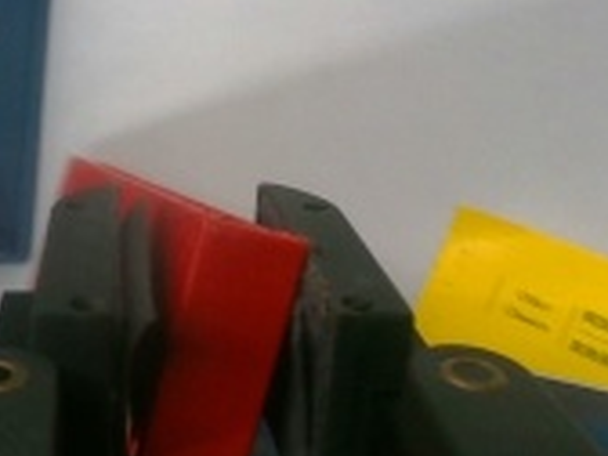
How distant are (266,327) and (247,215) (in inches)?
4.88

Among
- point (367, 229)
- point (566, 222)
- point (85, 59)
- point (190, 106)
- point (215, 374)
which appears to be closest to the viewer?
point (215, 374)

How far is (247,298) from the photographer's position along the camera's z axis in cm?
8.8

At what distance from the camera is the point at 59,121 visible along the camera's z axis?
0.834 ft

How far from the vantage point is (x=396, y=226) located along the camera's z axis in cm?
19.3

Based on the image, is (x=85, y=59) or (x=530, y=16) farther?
(x=85, y=59)

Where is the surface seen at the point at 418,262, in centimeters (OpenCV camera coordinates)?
(2.4, 0.8, 18.9)

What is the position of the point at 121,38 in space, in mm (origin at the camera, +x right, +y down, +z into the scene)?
(-58, -61, 245)

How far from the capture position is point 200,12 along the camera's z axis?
0.23 metres

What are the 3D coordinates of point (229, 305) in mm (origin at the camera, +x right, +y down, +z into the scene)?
(-8, 9, 87)

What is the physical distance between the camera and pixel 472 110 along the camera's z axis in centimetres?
18.8

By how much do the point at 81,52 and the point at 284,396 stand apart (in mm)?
192

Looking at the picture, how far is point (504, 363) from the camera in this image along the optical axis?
83 millimetres

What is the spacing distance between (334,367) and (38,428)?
0.099ft

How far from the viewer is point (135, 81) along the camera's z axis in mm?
239

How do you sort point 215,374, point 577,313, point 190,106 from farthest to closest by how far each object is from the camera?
point 190,106 → point 577,313 → point 215,374

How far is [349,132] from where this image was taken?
0.20 m

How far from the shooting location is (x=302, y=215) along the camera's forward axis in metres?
0.10

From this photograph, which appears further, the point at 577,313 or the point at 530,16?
the point at 530,16

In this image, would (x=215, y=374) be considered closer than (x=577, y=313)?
Yes

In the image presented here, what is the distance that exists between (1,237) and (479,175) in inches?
5.73
